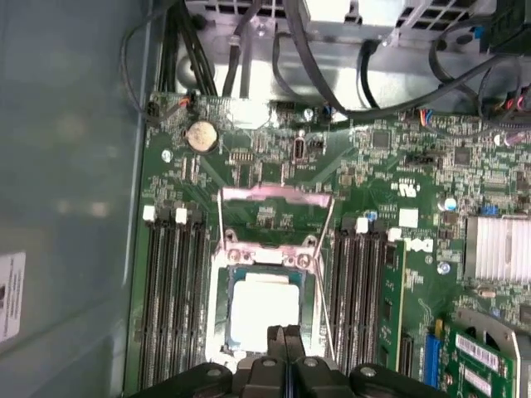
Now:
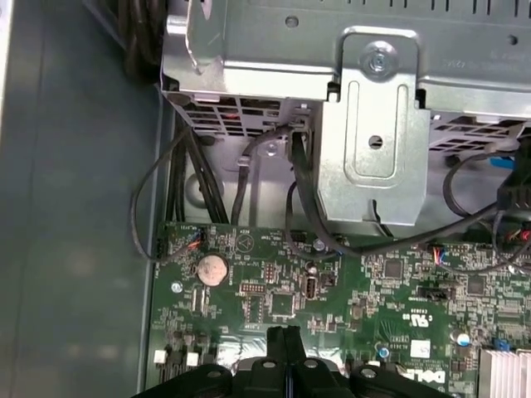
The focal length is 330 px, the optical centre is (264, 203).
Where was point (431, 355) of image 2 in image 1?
[419, 224]
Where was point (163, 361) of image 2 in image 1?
[152, 219]
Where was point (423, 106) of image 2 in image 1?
out of view
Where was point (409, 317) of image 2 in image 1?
[397, 186]
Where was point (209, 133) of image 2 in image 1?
[200, 9]
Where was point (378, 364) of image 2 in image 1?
[366, 224]
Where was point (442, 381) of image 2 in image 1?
[430, 249]
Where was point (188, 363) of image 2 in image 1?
[177, 220]
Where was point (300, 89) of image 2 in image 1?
out of view
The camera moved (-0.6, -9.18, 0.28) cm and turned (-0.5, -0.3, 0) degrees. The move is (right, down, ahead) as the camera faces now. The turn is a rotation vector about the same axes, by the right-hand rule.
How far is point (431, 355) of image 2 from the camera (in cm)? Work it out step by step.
In image 1: (419, 224)
Lens distortion: small
Without the rotation = (419, 224) rotated by (0.5, 0.3, 0) degrees = (421, 221)
Parallax in y = 221 - 355 = -134 px
Pixels from centre = 221 - 203 = 18 px
Depth = (focal length * move down - pixels from centre * move ahead) / parallax = (330 * (-9.18) - 18 * 0.28) / (-134) = (-3029.4 - 5.04) / (-134) = -3034.44 / (-134) = 22.6 cm
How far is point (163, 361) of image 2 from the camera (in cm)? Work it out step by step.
In image 1: (152, 219)
Lens distortion: small
Without the rotation = (152, 219) rotated by (0.5, 0.3, 0) degrees = (154, 216)
Parallax in y = 216 - 361 = -145 px
Pixels from centre = 216 - 203 = 13 px
Depth = (focal length * move down - pixels from centre * move ahead) / parallax = (330 * (-9.18) - 13 * 0.28) / (-145) = (-3029.4 - 3.64) / (-145) = -3033.04 / (-145) = 20.9 cm
